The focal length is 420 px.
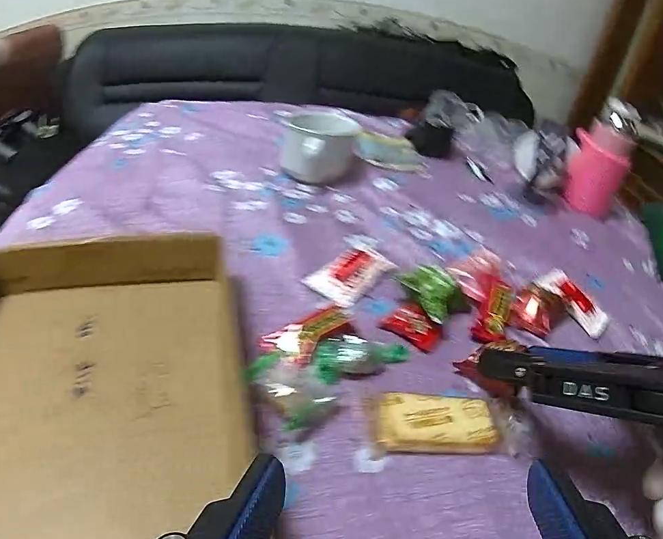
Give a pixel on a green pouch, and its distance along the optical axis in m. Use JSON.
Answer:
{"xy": [432, 287], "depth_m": 0.299}

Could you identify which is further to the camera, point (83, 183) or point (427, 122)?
point (427, 122)

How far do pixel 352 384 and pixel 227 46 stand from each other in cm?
146.1

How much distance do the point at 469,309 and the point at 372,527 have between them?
0.649 ft

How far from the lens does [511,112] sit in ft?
4.977

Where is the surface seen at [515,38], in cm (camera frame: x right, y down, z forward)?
(74.6, -107.7, 154.5)

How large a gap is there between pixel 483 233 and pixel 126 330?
35.6cm

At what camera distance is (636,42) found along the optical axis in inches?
47.58

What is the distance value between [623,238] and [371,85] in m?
1.159

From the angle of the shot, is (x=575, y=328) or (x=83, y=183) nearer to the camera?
(x=575, y=328)

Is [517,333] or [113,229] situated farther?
[113,229]

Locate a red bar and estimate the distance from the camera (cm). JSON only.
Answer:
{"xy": [314, 326], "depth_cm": 26.1}

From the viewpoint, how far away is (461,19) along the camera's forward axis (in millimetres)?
1506

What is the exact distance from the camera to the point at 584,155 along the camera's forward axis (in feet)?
1.732

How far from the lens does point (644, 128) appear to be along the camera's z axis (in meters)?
1.100

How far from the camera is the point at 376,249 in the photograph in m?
0.368

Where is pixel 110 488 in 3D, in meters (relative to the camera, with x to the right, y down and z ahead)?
(-0.116, 0.099, 0.168)

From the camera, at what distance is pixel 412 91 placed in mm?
1463

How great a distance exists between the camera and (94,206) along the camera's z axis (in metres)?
0.370
